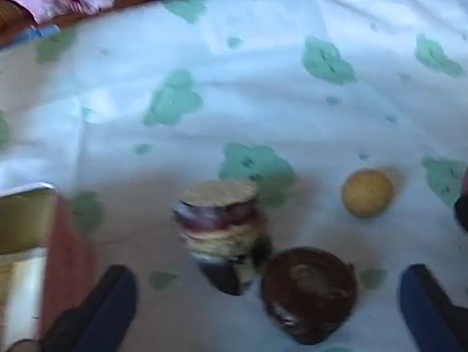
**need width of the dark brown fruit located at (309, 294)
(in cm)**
3.9

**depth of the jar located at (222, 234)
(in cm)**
16.3

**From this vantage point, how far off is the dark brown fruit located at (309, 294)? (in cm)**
14.4

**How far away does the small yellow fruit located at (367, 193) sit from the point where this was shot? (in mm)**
196

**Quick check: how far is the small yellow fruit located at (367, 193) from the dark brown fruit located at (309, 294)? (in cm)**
7.2

